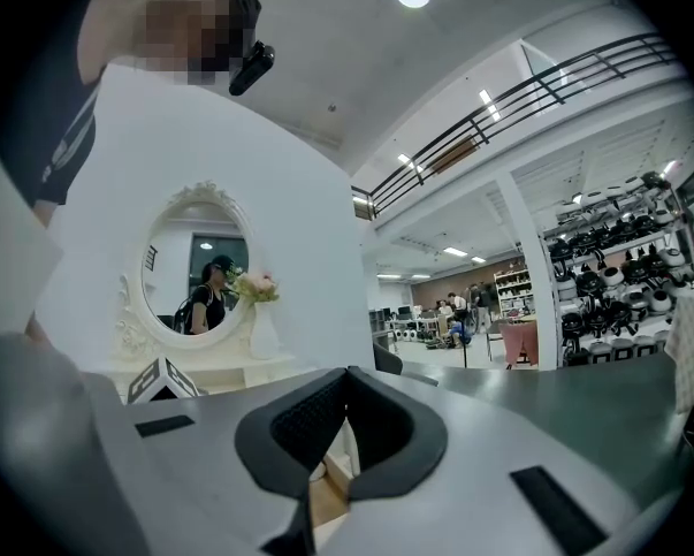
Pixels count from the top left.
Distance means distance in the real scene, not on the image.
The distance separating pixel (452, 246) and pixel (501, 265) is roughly 6.6 ft.
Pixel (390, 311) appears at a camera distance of 15.6 ft.
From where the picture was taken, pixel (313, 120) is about 11.0 ft away.
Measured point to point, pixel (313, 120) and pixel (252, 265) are 15.3 ft apart.
